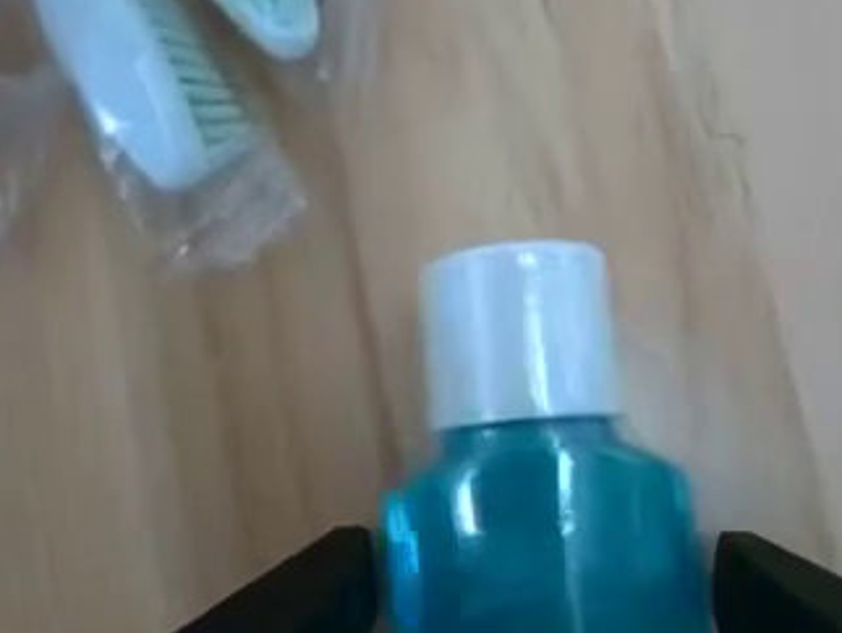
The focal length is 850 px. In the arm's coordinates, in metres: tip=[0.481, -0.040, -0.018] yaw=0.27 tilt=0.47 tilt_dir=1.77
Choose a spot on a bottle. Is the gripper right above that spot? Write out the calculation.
Bottle: pixel (545, 571)
Where the gripper would land: (542, 563)
Offset right in the image ≈ -0.002 m
Offset up in the image ≈ 0.001 m
Image right, in the arm's axes = (cos(yaw), sin(yaw)) = (cos(0.27), sin(0.27)) = (0.964, 0.267)
Image up, in the arm's axes = (-sin(yaw), cos(yaw)) = (-0.267, 0.964)
Move = offset right × image right + offset up × image up = -0.002 × (0.964, 0.267) + 0.001 × (-0.267, 0.964) = (-0.002, 0.000) m
Goal = tip + move = (0.481, -0.040) + (-0.002, 0.000) = (0.479, -0.040) m
Length of the move = √((-0.002)² + 0.000²) = 0.002 m
Lined up (within 0.02 m)? 0.002 < 0.02, so yes
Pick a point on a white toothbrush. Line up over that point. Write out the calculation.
White toothbrush: pixel (160, 103)
Where the gripper would land: (542, 563)
Offset right in the image ≈ -0.044 m
Offset up in the image ≈ 0.052 m
Image right, in the arm's axes = (cos(yaw), sin(yaw)) = (cos(0.27), sin(0.27)) = (0.964, 0.267)
Image up, in the arm's axes = (-sin(yaw), cos(yaw)) = (-0.267, 0.964)
Move = offset right × image right + offset up × image up = -0.044 × (0.964, 0.267) + 0.052 × (-0.267, 0.964) = (-0.056, 0.038) m
Goal = tip + move = (0.481, -0.040) + (-0.056, 0.038) = (0.425, -0.002) m
Length of the move = √((-0.056)² + 0.038²) = 0.068 m
Lined up before moving (within 0.02 m)? 0.068 ≥ 0.02, so no
